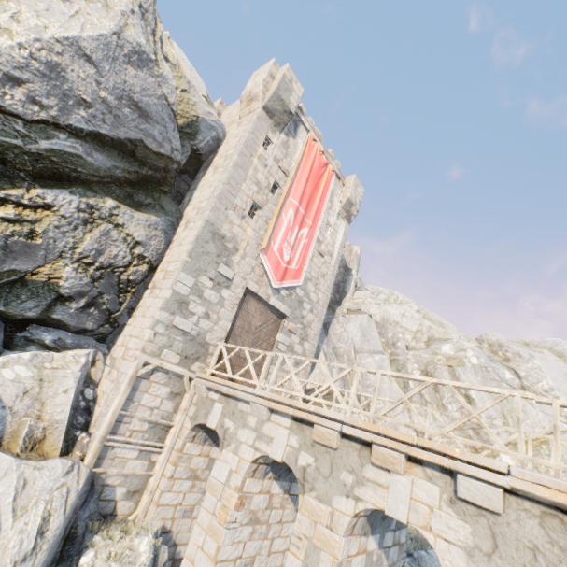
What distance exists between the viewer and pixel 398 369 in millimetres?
21819

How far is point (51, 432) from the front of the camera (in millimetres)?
7779

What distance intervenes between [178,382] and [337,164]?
15.5m

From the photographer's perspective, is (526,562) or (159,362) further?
(159,362)

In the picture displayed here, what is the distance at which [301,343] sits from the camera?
15604 millimetres

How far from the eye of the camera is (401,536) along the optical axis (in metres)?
8.14

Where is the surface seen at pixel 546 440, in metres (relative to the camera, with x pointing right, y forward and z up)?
(15.76, 17.74, -9.39)

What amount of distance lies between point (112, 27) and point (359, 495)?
556 inches

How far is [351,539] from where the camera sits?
6155 mm

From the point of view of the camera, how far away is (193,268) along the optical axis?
36.1 feet

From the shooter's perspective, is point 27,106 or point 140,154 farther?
point 140,154

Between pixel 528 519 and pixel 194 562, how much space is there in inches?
296

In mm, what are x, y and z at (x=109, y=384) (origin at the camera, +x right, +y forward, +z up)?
(-5542, 9513, -3225)

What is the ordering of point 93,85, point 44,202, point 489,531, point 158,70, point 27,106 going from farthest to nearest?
1. point 158,70
2. point 93,85
3. point 44,202
4. point 27,106
5. point 489,531

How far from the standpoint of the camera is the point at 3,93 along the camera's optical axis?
22.6ft

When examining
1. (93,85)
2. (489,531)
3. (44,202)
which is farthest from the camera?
(93,85)

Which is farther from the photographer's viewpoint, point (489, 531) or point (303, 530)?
point (303, 530)

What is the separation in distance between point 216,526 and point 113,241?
896cm

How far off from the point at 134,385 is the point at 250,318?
17.5 feet

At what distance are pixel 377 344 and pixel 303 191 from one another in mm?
12215

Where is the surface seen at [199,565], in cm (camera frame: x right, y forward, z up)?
(-210, 738, -704)

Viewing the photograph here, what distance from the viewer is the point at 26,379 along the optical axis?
312 inches

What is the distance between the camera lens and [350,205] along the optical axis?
19.1 m
